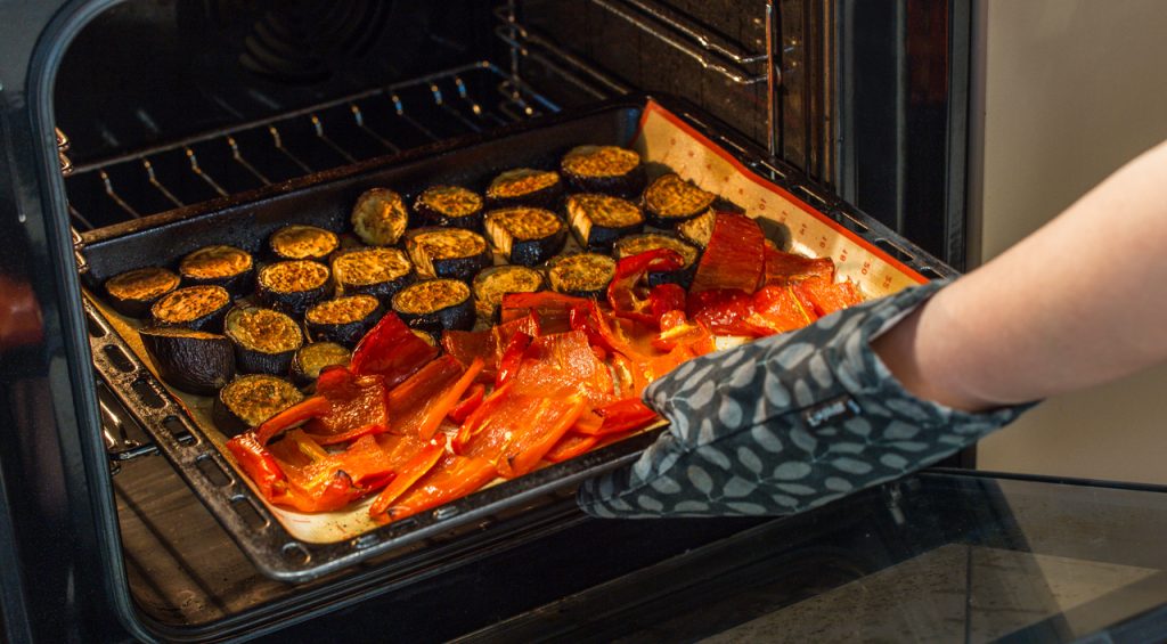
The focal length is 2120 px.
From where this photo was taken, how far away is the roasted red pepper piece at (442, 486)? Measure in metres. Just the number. 1.188
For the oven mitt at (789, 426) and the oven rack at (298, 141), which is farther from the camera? oven rack
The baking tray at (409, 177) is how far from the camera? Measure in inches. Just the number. 57.6
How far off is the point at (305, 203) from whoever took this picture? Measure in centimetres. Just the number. 143.1
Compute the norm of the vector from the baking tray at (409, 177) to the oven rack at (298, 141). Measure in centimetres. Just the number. 18.5
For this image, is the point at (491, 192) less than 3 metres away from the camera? yes
